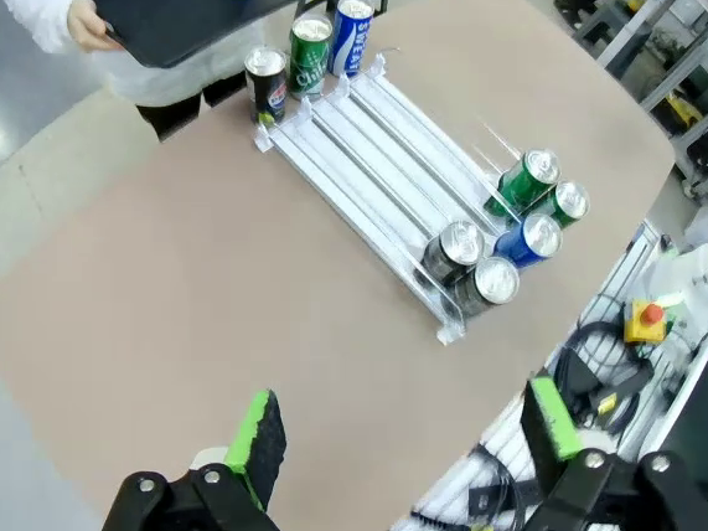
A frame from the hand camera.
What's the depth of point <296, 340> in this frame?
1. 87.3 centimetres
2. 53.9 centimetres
2
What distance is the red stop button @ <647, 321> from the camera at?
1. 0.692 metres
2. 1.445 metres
1
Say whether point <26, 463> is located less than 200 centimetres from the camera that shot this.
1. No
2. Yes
2
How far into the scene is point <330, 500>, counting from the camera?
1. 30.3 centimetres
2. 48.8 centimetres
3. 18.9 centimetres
2
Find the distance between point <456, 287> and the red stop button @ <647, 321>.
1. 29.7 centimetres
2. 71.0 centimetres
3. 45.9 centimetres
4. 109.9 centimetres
3
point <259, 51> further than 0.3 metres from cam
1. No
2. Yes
2
